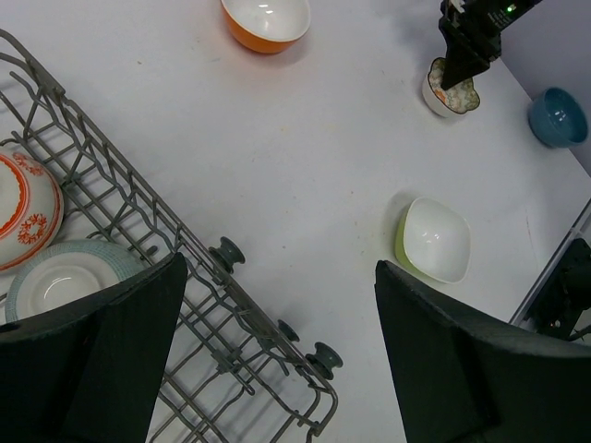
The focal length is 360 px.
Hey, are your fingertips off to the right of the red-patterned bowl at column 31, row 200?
yes

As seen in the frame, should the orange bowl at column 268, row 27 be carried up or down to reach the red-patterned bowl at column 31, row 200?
down

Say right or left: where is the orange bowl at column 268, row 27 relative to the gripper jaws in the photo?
left

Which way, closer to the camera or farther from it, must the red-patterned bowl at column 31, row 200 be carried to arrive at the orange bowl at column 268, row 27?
farther

